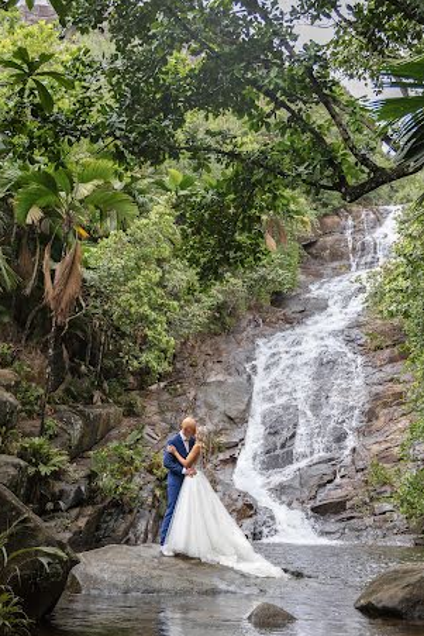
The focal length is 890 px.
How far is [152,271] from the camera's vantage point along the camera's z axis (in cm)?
2249

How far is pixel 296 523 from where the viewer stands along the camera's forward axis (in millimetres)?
21333

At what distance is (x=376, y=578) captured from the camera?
1028cm

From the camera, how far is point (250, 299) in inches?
1364

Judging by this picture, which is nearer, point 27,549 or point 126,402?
point 27,549

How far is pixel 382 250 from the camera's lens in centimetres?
3857

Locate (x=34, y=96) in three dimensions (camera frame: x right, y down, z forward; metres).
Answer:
(-1.63, -2.03, 8.21)

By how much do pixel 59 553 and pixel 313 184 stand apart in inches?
172

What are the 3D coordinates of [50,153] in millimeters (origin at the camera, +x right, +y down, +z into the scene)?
(-1637, -1666, 9039)

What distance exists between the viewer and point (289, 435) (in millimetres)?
25285

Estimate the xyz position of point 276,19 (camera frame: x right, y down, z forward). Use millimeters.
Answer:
(648, -2985, 8902)

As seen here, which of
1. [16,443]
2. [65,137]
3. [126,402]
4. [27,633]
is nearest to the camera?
[27,633]

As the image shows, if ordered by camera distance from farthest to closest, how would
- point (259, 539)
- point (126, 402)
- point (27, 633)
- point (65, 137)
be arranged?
point (126, 402) → point (259, 539) → point (65, 137) → point (27, 633)

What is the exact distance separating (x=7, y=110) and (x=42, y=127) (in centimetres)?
53

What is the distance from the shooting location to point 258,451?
25.0 metres

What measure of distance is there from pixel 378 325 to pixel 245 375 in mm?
5224

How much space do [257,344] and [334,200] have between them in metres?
13.8

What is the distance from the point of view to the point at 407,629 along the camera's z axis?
8586mm

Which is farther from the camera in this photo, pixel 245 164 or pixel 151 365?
pixel 151 365

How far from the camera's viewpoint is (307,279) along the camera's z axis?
37.8 m

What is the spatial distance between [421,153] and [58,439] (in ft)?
47.5

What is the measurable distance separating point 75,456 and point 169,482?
745 cm

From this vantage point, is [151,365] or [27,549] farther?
[151,365]
